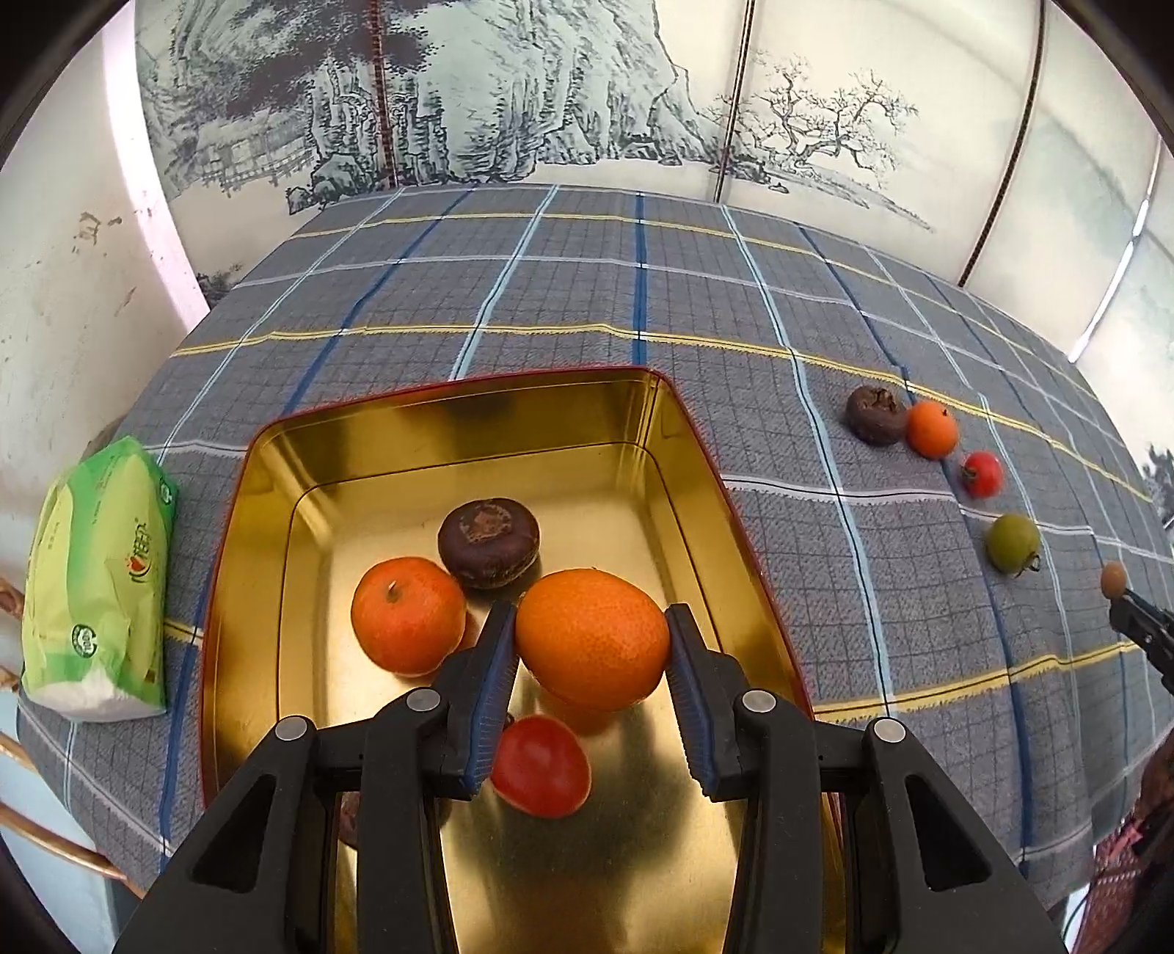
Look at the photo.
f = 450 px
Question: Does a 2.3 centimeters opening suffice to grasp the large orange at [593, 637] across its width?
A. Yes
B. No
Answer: B

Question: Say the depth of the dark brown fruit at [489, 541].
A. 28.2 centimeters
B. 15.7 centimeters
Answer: B

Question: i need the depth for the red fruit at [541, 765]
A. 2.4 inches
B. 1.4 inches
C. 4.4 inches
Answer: C

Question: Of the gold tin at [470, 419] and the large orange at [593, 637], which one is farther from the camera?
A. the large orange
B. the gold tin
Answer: B

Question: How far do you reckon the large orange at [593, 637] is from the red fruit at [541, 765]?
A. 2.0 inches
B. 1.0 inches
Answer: A

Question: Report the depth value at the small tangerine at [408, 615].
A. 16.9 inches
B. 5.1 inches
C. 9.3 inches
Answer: B

